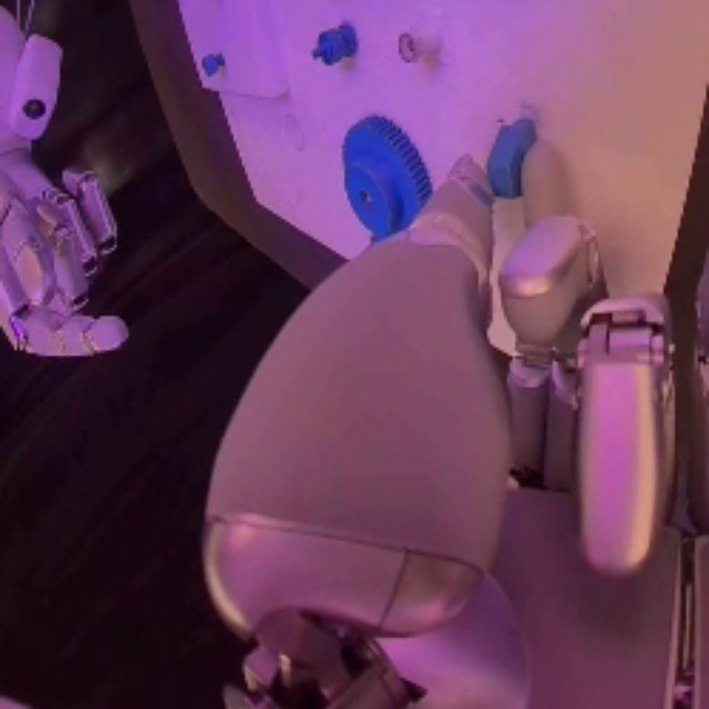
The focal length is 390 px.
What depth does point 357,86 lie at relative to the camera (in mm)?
192

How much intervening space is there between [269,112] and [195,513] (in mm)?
620

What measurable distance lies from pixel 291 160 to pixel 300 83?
0.230 feet

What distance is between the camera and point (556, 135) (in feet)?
0.401

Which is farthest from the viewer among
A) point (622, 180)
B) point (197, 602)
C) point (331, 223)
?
point (197, 602)

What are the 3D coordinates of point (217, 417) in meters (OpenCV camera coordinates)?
(-0.288, 0.109, 0.821)

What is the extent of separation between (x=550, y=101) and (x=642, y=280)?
0.234 ft

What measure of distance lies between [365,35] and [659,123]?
139mm

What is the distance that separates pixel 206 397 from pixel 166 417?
0.098 meters

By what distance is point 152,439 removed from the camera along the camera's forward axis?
2.662 feet

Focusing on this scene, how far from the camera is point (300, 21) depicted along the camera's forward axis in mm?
194

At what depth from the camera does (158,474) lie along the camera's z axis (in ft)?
2.510

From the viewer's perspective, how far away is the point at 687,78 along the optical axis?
0.242 feet

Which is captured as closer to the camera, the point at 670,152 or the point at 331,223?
the point at 670,152

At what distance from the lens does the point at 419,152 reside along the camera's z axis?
18.4 cm

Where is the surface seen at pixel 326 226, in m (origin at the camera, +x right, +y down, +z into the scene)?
(-0.025, -0.081, 0.310)

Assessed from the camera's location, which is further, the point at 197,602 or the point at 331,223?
the point at 197,602

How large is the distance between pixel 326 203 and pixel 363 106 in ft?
0.322

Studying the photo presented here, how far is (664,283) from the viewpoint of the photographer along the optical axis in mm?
120

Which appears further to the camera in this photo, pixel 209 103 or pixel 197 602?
pixel 197 602

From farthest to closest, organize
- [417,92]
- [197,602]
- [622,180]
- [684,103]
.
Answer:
[197,602]
[417,92]
[622,180]
[684,103]

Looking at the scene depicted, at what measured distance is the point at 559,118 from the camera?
117mm

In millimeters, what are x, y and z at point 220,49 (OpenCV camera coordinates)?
(-117, -180, 266)
